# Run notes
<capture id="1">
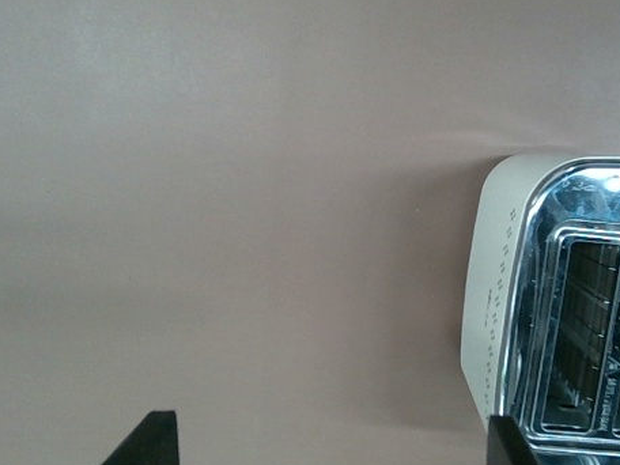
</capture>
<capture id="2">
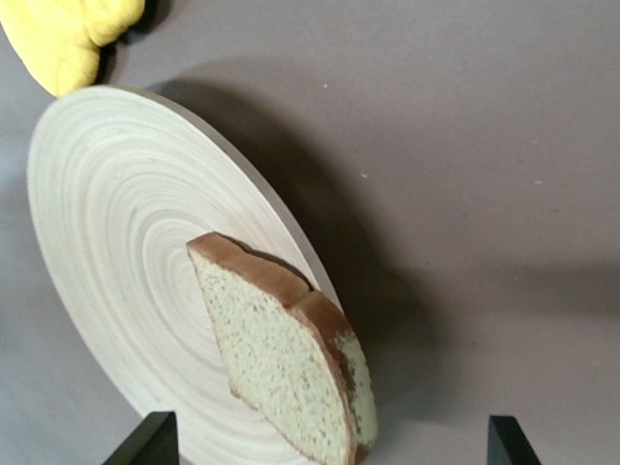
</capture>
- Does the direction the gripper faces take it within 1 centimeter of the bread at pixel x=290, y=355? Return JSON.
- {"result": false}
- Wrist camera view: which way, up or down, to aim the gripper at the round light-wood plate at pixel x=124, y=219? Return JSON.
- {"result": "up"}
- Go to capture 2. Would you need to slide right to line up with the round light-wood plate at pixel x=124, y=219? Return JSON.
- {"result": false}
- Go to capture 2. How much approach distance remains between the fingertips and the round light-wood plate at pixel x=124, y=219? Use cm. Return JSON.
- {"result_cm": 21.1}
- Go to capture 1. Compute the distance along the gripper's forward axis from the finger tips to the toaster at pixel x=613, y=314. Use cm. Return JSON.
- {"result_cm": 19.4}
